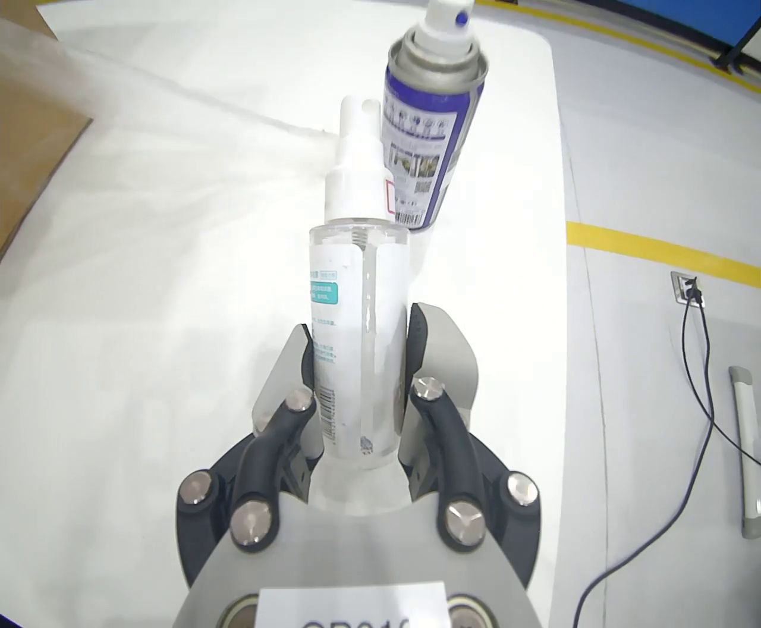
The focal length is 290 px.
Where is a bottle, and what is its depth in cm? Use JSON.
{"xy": [358, 254], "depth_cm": 9.2}
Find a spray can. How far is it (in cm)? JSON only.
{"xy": [437, 68], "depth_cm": 10.7}
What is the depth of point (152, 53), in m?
0.265
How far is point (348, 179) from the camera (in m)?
0.095
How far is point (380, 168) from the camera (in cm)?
9.8
